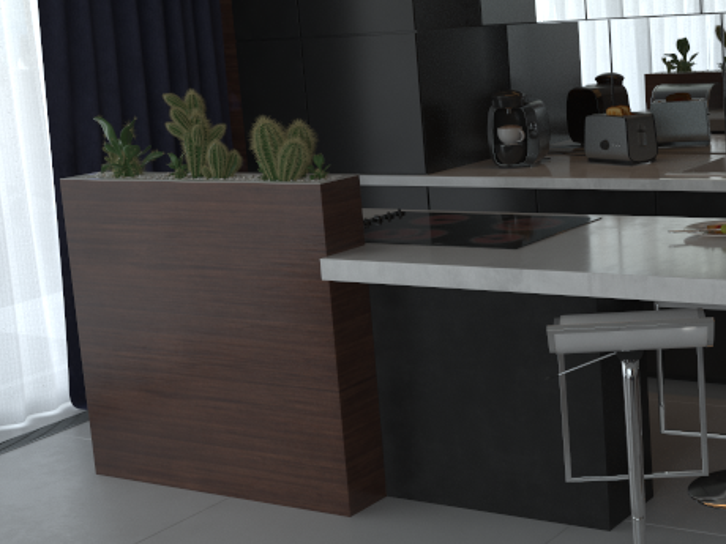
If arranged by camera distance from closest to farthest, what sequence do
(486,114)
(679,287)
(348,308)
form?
(679,287)
(348,308)
(486,114)

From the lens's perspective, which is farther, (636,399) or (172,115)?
(172,115)

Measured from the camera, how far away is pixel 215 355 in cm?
423

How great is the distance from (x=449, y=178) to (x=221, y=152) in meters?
1.48

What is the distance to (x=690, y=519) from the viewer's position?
12.3ft

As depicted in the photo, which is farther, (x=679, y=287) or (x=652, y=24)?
(x=652, y=24)

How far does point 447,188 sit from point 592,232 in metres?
1.59

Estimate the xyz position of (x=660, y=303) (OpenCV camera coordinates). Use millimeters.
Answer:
(807, 87, 3731)

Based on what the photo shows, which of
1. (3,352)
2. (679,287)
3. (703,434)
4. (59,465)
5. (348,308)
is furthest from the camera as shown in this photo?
(3,352)

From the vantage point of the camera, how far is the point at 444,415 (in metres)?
3.98

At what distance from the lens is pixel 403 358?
13.2 ft

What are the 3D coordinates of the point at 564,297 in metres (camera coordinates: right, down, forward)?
(0.53, 0.07, 3.66)

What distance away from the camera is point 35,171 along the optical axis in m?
5.33

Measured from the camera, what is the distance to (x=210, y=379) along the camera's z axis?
14.0 ft

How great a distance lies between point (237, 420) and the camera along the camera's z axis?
4.23 meters

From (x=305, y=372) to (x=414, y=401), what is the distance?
1.05 feet

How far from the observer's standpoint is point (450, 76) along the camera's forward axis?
561 centimetres

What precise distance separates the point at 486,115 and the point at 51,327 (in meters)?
1.93

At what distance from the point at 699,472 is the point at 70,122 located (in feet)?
9.43

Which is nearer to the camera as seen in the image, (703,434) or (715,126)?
(703,434)

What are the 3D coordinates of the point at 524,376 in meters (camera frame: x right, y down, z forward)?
(0.44, 0.28, 3.79)

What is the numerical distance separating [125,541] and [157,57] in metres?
2.29

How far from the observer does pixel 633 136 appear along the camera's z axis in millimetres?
5257
